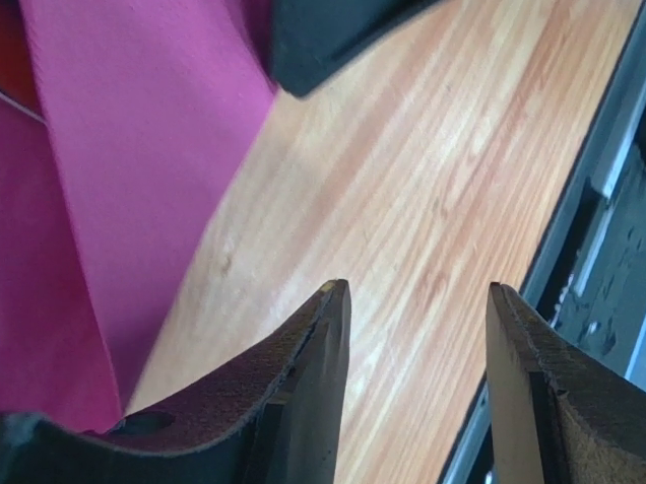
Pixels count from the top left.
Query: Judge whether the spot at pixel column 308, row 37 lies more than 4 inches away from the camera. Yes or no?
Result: Yes.
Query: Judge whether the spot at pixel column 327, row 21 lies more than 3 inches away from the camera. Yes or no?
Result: Yes.
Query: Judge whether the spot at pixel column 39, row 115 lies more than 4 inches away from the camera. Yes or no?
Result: Yes.
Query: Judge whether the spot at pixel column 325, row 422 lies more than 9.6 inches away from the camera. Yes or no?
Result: No.
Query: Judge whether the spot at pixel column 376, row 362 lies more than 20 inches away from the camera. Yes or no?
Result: No.
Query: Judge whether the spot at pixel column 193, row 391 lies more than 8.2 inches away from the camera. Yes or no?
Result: No.
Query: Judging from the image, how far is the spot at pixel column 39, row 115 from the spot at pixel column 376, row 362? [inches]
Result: Roughly 5.2 inches.
